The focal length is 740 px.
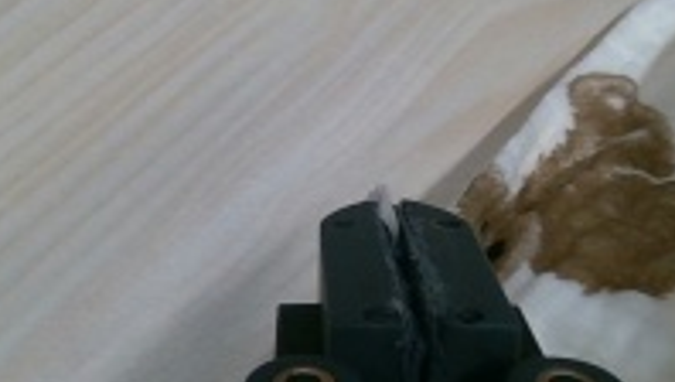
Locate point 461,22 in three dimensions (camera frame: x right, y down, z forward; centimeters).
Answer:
(3.0, -4.0, 18.0)

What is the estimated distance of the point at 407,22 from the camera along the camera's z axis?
0.587 feet

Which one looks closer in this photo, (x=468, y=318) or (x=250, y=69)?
(x=468, y=318)

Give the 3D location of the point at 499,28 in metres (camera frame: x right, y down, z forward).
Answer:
(0.039, -0.039, 0.180)

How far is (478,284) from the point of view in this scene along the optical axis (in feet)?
0.282

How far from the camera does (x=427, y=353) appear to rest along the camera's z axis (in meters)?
0.081

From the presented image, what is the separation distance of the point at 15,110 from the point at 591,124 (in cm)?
12.6

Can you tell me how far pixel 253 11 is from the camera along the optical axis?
177 mm

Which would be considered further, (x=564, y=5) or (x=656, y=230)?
(x=564, y=5)

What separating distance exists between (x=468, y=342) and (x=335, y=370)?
1.5 cm

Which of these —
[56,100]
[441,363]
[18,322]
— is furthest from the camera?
[56,100]

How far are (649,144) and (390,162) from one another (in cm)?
5.7

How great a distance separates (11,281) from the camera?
0.140 metres

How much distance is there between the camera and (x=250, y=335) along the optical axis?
0.139 meters

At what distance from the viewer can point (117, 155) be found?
15.5 cm

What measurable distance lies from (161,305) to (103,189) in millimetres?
29

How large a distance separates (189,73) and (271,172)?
0.031 meters

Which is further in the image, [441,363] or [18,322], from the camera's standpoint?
[18,322]

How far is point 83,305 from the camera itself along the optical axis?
139mm

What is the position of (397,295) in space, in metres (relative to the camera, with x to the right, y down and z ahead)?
(0.007, 0.012, 0.085)

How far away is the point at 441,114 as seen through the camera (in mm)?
167

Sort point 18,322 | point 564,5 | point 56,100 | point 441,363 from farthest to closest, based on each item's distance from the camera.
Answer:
1. point 564,5
2. point 56,100
3. point 18,322
4. point 441,363
